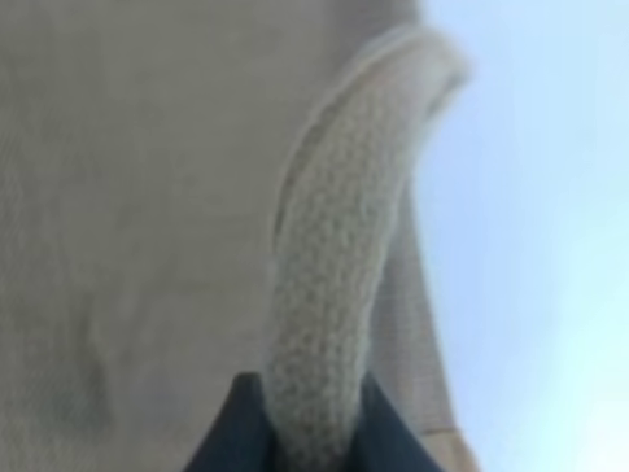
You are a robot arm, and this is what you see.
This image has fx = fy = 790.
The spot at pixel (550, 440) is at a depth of 0.386 metres.
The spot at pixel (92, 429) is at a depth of 0.369 metres.
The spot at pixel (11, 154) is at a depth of 0.366 metres.
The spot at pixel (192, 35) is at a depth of 0.363 metres.
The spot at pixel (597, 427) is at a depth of 0.393 metres.
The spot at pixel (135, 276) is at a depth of 0.366 metres.
